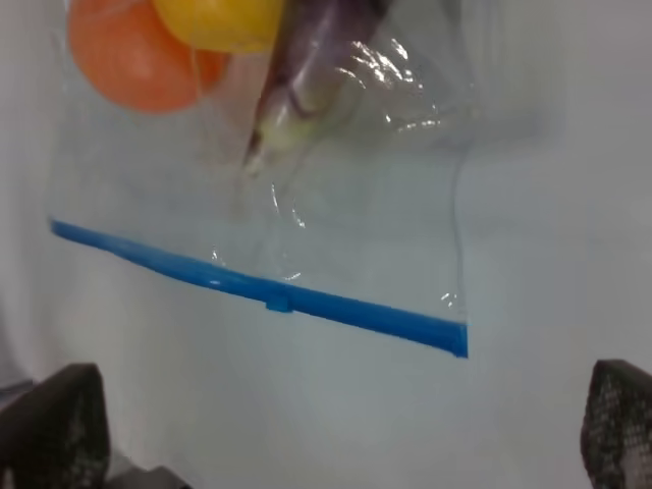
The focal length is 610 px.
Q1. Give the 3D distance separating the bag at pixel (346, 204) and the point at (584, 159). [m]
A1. 0.118 metres.

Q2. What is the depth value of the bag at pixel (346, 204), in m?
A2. 0.300 metres.

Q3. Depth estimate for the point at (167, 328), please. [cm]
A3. 46.6 centimetres.

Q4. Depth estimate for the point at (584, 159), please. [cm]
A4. 21.2 centimetres.

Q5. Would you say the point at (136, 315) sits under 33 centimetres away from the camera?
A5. No.

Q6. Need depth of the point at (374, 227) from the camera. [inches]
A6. 11.4 inches.

